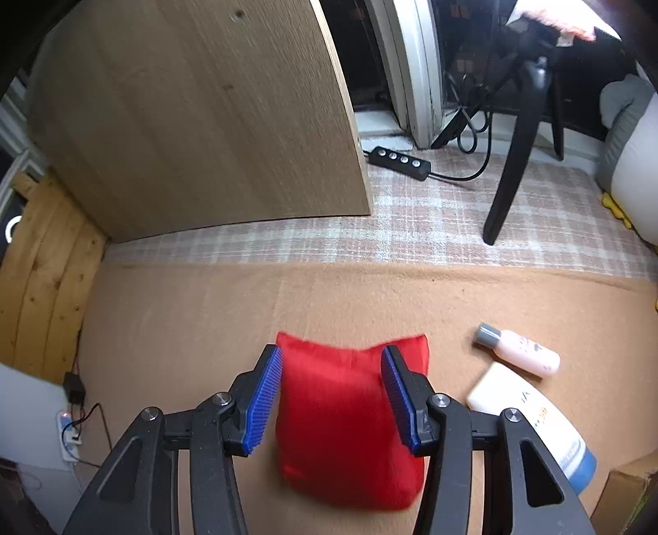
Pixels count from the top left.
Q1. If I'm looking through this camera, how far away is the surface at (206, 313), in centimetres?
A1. 24.7

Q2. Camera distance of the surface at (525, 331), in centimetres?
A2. 14.9

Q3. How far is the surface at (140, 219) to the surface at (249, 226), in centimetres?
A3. 22.3

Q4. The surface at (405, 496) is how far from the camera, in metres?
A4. 0.108

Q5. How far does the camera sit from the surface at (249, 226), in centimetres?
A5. 27.7

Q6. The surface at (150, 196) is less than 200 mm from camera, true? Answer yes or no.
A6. No.

